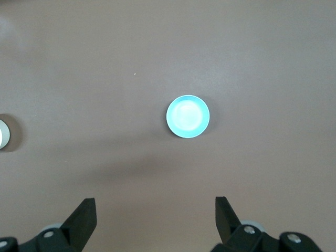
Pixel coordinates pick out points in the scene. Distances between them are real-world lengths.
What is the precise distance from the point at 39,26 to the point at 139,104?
365 millimetres

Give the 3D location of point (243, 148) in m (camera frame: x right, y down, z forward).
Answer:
(0.224, 0.065, 0.611)

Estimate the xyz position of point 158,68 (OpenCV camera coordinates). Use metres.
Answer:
(-0.032, -0.171, 0.589)

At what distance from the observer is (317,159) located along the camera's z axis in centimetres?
60.9

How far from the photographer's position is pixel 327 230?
2.082 feet

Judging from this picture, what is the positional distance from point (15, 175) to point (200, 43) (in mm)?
701

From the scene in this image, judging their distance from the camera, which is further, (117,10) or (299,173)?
(299,173)

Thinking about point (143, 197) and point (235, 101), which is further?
point (143, 197)

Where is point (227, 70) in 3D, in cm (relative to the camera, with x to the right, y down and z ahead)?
(16.7, -16.2, 58.5)

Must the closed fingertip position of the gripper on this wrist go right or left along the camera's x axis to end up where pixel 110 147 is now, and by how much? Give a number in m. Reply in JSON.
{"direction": "left", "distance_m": 0.169}

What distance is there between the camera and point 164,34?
1.894ft

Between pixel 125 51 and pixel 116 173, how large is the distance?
0.37 metres

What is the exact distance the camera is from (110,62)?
591mm

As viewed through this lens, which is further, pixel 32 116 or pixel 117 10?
pixel 32 116

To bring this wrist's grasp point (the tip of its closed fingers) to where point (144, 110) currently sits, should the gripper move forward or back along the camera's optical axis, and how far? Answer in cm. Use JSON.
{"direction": "forward", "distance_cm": 44.2}

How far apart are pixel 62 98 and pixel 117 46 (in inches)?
8.98

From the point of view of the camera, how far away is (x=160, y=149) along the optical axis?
61.8 cm

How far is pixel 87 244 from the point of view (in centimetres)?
66.2

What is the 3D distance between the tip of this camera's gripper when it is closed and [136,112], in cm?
46.2

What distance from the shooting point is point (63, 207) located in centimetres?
65.0

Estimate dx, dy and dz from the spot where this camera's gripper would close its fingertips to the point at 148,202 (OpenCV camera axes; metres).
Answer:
(-0.056, 0.181, 0.476)

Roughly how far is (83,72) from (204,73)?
354 mm

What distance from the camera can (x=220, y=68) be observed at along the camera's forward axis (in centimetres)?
58.5

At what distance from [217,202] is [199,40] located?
0.53 meters

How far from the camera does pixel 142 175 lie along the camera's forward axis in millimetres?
630
